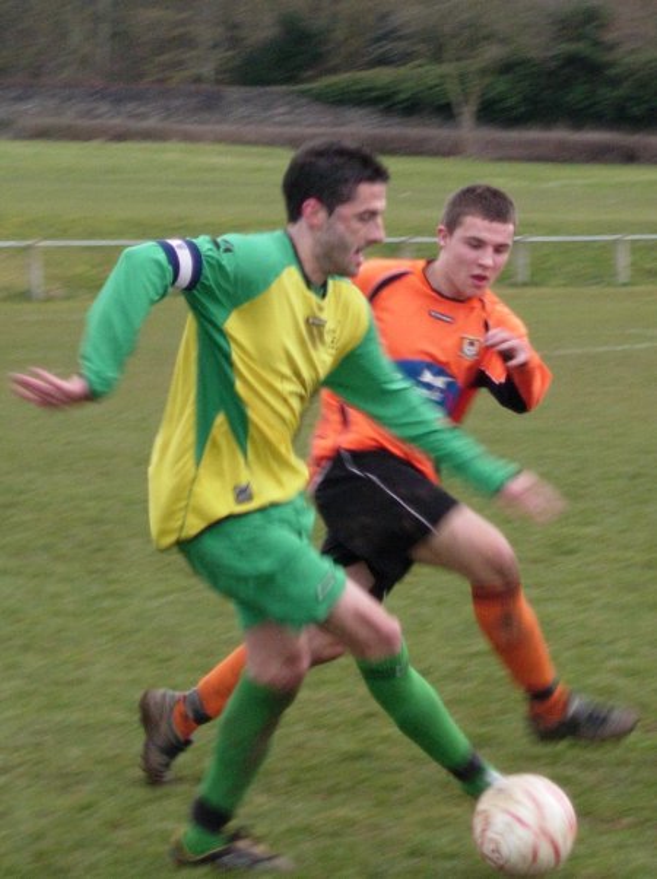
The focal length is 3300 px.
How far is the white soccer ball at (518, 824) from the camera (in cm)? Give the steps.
Opposite edges: (472, 824), (577, 824)
Actual span ≈ 24.5 cm
Span in the image = 577 - 472 = 105 px
Distance from the camera = focal length × actual span / span in the image = 3300 × 24.5 / 105 = 770.0 cm
